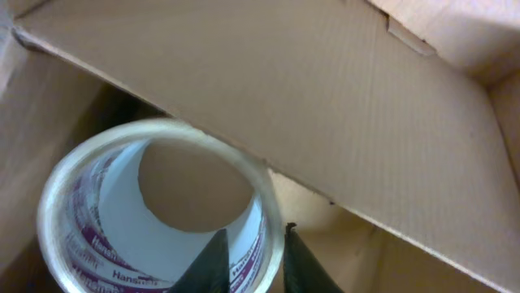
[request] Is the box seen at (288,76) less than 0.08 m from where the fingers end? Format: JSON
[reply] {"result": true}
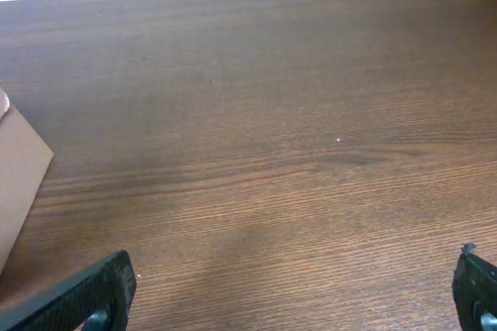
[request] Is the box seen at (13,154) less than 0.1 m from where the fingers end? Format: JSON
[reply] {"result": false}
